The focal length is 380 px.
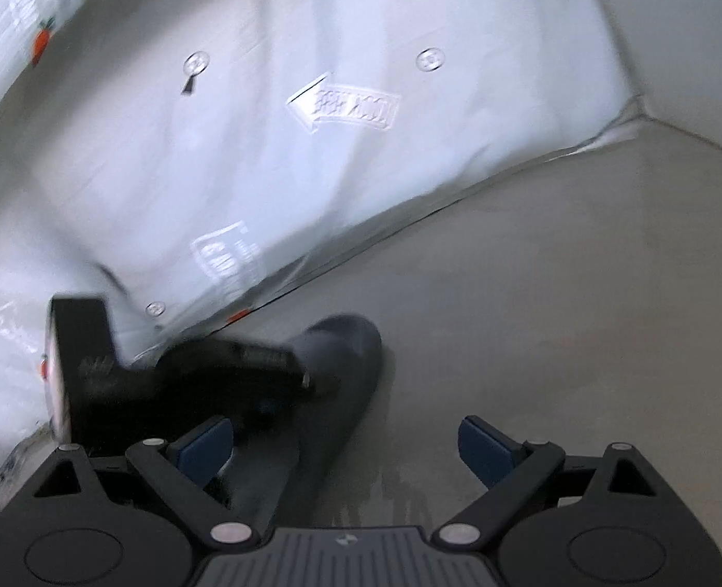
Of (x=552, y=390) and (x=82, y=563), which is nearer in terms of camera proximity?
(x=82, y=563)

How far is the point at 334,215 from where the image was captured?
0.519m

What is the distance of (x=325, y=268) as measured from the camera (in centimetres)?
49.9

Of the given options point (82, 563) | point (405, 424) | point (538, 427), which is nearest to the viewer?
point (82, 563)

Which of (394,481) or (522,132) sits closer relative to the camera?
(394,481)

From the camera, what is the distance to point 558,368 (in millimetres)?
228

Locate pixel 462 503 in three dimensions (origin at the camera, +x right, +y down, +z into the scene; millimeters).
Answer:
(56, 112, 183)

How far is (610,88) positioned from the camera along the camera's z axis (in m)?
0.417

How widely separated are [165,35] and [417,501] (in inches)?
21.28

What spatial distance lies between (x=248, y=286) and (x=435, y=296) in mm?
317

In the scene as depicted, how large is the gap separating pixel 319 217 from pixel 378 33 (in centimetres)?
25.8

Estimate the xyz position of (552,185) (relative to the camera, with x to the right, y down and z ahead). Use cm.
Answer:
(21.9, -12.7, 39.6)

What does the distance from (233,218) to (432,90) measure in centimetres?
31.0

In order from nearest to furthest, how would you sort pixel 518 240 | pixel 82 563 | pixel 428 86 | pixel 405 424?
pixel 82 563
pixel 405 424
pixel 518 240
pixel 428 86

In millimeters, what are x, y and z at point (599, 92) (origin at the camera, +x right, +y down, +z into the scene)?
(338, -295, 422)

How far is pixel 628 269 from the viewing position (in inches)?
10.00

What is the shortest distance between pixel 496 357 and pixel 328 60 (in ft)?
1.241

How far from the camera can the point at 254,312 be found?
510 mm

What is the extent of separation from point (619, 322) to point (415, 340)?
16.4 cm

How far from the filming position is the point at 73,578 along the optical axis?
0.105 feet

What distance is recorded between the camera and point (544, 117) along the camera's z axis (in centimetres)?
44.7

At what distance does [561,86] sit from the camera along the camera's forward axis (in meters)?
0.423

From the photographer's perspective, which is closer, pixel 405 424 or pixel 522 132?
pixel 405 424
